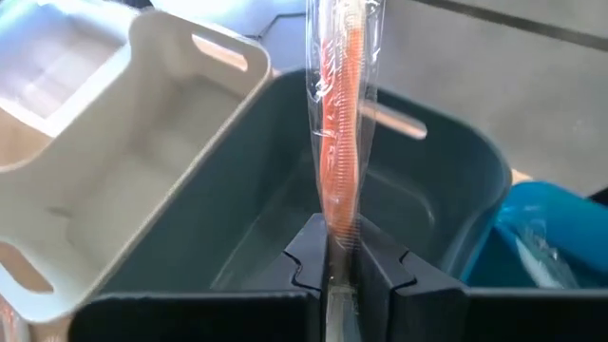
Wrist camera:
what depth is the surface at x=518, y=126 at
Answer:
Roughly 116.1 cm from the viewpoint.
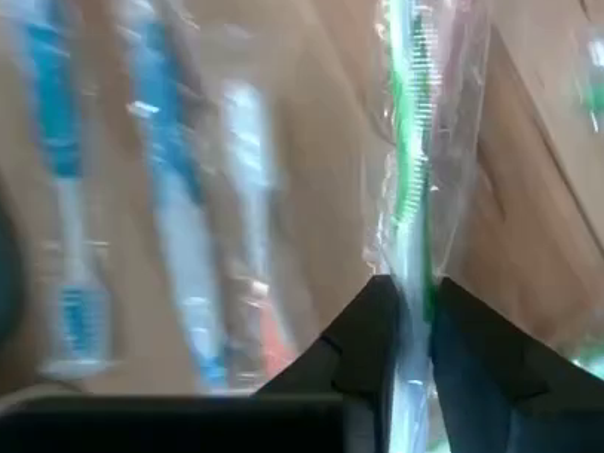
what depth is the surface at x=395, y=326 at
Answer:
Roughly 8.6 cm from the viewpoint.
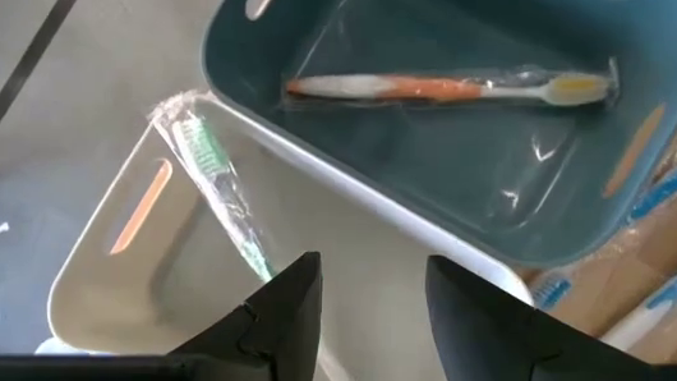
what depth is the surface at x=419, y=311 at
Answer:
Roughly 23.2 cm from the viewpoint.
